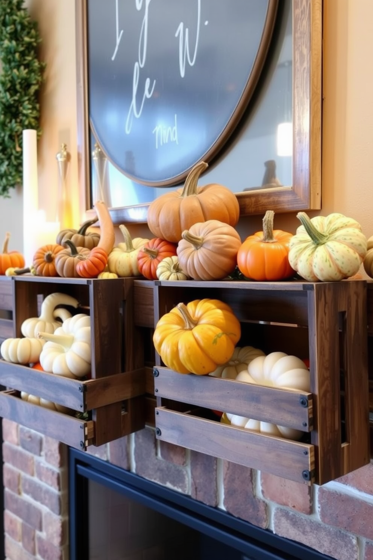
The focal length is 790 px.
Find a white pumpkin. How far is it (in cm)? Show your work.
Location: (273, 377)
Endpoints: (260, 432), (284, 353)
Apparent span = √((284 − 260)² + (432 − 353)²) = 83 px
Actual span ≈ 15.3 cm
Depth = focal length × actual span ÷ apparent span = 790 × 15.3 ÷ 83 = 145.6 cm
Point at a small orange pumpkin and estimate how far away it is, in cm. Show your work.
Location: (266, 253)
Endpoints: (260, 280), (273, 212)
Apparent span = √((273 − 260)² + (280 − 212)²) = 69 px
Actual span ≈ 13.0 cm
Depth = focal length × actual span ÷ apparent span = 790 × 13.0 ÷ 69 = 148.8 cm
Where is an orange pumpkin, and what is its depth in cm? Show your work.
Location: (191, 207)
Endpoints: (147, 221), (233, 194)
Apparent span = √((233 − 147)² + (221 − 194)²) = 90 px
Actual span ≈ 19.1 cm
Depth = focal length × actual span ÷ apparent span = 790 × 19.1 ÷ 90 = 167.7 cm
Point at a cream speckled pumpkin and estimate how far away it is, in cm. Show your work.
Location: (327, 247)
Endpoints: (288, 253), (366, 241)
Apparent span = √((366 − 288)² + (253 − 241)²) = 79 px
Actual span ≈ 13.8 cm
Depth = focal length × actual span ÷ apparent span = 790 × 13.8 ÷ 79 = 138.0 cm
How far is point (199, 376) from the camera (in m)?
1.518
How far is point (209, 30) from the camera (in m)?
1.784
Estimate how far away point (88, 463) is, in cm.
216.7
